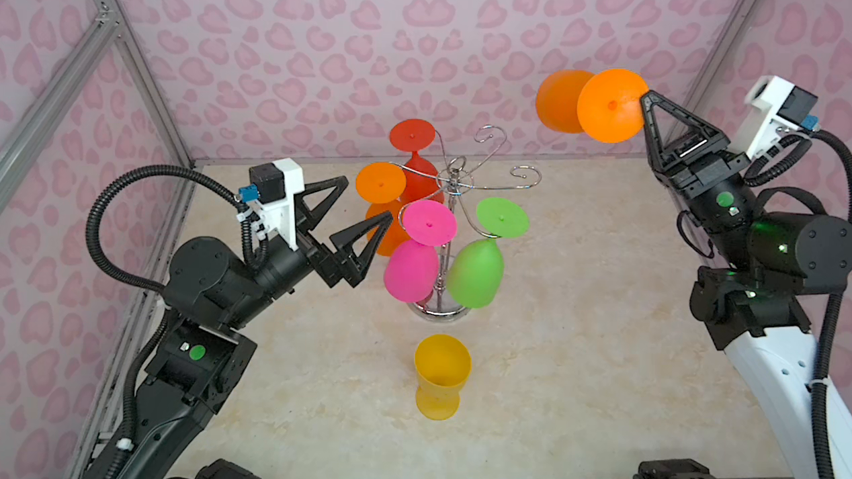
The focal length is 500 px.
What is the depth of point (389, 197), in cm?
73.3
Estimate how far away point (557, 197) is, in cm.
117.1
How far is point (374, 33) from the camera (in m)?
1.01
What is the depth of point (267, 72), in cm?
107.8
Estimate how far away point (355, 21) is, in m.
1.00
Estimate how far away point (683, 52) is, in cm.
104.9
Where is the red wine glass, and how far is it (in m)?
(414, 136), 0.815 m
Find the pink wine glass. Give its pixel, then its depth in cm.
(429, 225), 68.9 cm
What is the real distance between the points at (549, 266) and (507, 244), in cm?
9.7
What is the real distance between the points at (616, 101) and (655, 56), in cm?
65.8
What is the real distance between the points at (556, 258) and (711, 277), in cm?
53.7
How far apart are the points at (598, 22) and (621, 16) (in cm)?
4.3
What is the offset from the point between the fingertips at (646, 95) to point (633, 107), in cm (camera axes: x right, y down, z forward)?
-1.2, 1.2, 0.4
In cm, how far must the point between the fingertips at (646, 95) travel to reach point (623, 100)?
2.3
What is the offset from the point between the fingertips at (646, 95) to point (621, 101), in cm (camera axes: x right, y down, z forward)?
-2.5, 0.5, 0.3
